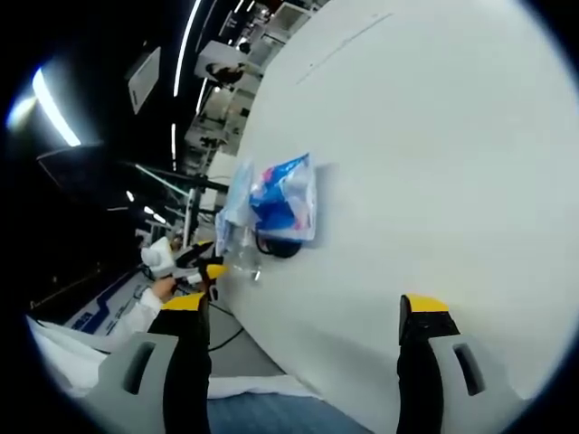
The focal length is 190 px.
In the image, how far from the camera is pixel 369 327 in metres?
0.134

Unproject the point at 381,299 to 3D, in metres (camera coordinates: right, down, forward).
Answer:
(0.066, 0.071, 0.134)

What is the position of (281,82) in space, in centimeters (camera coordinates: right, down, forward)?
(-5.8, -41.4, 51.1)

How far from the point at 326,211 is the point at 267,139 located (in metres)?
0.327

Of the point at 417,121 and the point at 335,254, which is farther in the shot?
the point at 335,254

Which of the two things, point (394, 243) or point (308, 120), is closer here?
point (394, 243)

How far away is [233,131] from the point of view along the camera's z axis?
14.380 ft

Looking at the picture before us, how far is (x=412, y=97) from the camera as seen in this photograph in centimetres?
13.8

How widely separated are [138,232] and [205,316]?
16.985ft

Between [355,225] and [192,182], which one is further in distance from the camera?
[192,182]

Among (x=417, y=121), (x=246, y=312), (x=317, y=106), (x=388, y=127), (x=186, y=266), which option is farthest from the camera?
(x=186, y=266)

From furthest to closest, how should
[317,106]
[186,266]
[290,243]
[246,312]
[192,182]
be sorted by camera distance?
[192,182], [186,266], [246,312], [317,106], [290,243]

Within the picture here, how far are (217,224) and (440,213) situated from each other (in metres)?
0.405

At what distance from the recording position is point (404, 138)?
5.68 inches

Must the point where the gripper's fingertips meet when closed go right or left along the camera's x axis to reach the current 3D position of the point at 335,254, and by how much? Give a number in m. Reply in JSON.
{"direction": "right", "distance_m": 0.025}

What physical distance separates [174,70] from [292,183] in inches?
200.34

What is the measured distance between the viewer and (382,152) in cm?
16.5

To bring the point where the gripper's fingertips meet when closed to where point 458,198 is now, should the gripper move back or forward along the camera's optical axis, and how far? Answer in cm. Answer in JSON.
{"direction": "back", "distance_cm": 2.9}

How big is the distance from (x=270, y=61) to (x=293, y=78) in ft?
8.612

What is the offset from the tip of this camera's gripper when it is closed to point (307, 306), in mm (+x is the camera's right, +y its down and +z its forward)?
(-3, 57, 79)

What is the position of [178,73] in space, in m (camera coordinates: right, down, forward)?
(-2.941, -3.358, 3.019)

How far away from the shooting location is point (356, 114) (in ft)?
0.667

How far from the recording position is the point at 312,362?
17.2 centimetres

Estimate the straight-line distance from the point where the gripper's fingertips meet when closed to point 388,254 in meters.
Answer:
0.065

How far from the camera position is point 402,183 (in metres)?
0.142

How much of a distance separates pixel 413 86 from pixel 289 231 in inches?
8.78

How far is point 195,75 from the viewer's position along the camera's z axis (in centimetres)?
346.9
